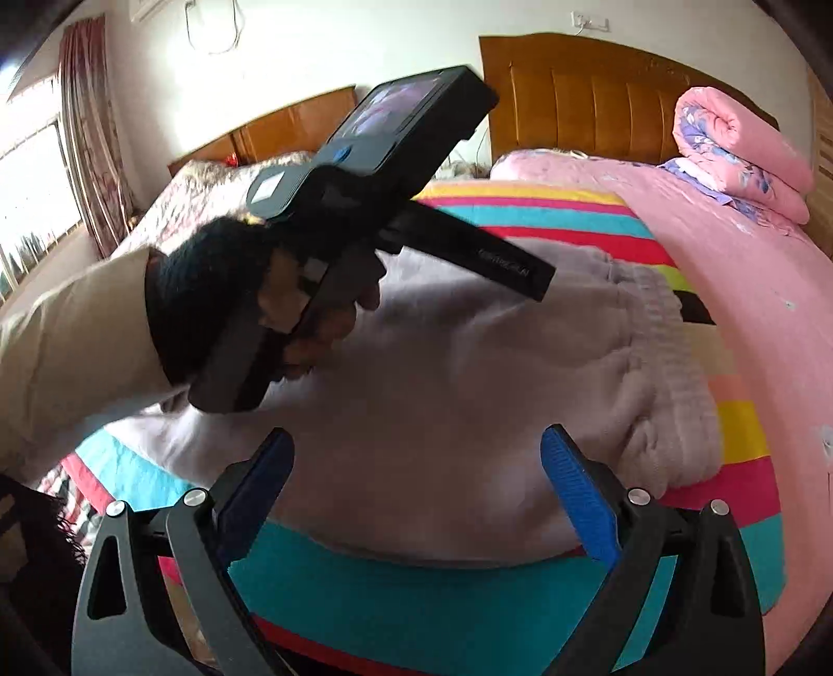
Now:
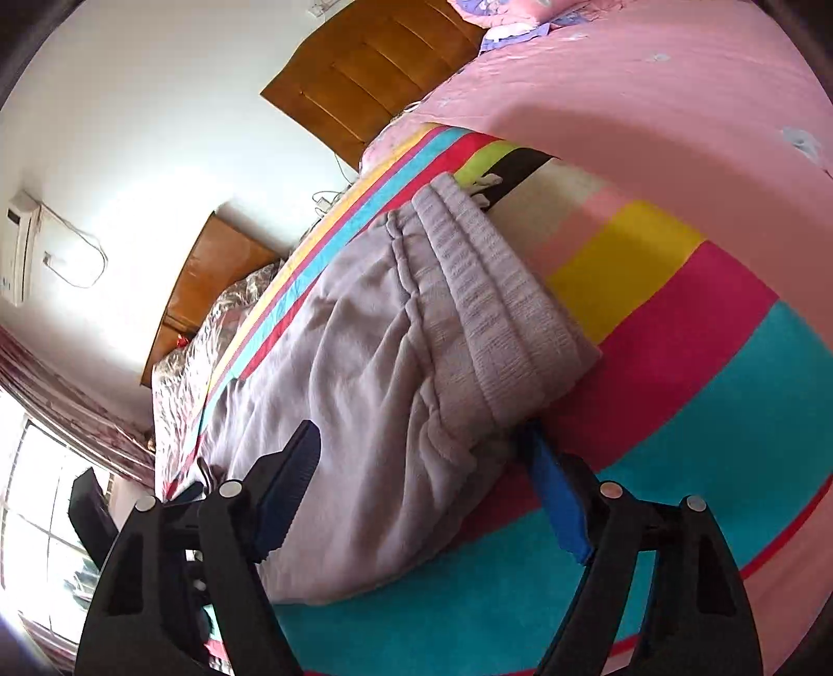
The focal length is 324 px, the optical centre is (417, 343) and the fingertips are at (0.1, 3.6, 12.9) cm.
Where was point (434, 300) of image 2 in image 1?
[651, 365]
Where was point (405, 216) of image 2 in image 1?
[624, 273]
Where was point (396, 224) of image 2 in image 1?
[618, 274]
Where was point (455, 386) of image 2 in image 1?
[667, 441]
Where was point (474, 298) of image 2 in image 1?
[681, 390]
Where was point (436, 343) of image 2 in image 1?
[656, 400]
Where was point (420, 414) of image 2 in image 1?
[641, 443]
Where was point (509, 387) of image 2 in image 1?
[696, 466]
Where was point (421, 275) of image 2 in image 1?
[638, 336]
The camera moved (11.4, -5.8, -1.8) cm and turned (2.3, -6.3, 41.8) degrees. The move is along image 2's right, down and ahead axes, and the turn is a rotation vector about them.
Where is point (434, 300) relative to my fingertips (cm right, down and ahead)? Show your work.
In image 1: (651, 365)
Lens distortion: too large to triangulate
Estimated depth ≈ 16.2 cm
Right of the camera = (x − centre x) × depth / focal length = (434 − 417) × 16.2 / 324 = 0.8 cm
Down from the camera = (y − centre y) × depth / focal length = (300 − 343) × 16.2 / 324 = -2.1 cm
From the fingertips = (right, down, depth) − fingertips = (0.8, -2.1, 16.2) − (0.1, 3.6, 12.9) = (0.7, -5.7, 3.3) cm
Would closing now pinch that exact spot? no
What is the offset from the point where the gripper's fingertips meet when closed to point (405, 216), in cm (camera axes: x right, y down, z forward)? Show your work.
In image 1: (624, 273)
Lens distortion: too large to triangulate
Estimated depth ≈ 22.7 cm
Right of the camera ≈ -0.9 cm
Down from the camera ≈ -9.5 cm
From the fingertips = (right, down, depth) − fingertips = (-0.9, -9.5, 22.7) − (0.1, 3.6, 12.9) = (-1.0, -13.1, 9.8) cm
Would closing now pinch that exact spot? no
